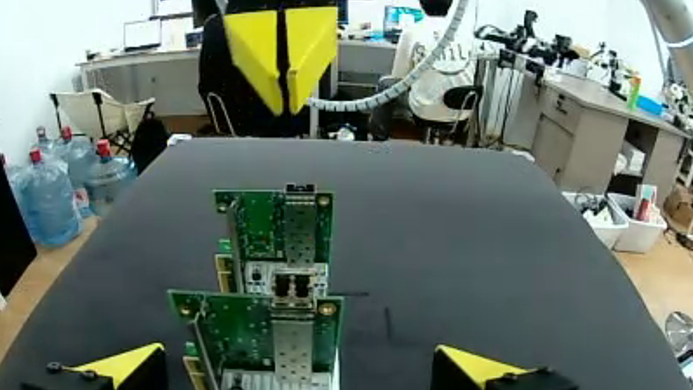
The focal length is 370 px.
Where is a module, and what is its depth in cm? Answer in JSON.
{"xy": [263, 349], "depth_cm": 14.4}
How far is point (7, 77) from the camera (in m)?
1.510
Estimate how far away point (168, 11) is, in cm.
270.8
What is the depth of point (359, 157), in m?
0.586
